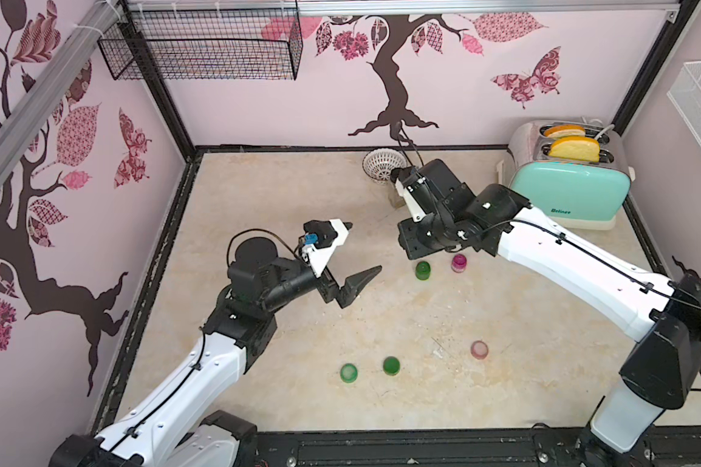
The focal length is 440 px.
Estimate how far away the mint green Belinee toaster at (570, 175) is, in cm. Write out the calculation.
Endpoints: (511, 175), (630, 175)
Actual size ~ 24.7 cm
Apparent size = 630 - 511 = 119 px
Distance from the camera = focal length * actual size / apparent size = 440 * 24.7 / 119 = 91.3 cm
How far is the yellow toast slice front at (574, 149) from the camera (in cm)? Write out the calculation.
Endpoints: (548, 149), (600, 149)
Actual size ~ 10.8 cm
Apparent size = 600 - 548 = 52 px
Distance from the camera = focal length * actual size / apparent size = 440 * 10.8 / 52 = 91.4 cm
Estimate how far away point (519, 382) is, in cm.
84.0
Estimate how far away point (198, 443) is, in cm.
59.7
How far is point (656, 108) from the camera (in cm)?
109.1
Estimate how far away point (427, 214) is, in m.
0.630
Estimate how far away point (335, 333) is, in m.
0.905
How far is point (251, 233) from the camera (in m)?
1.063
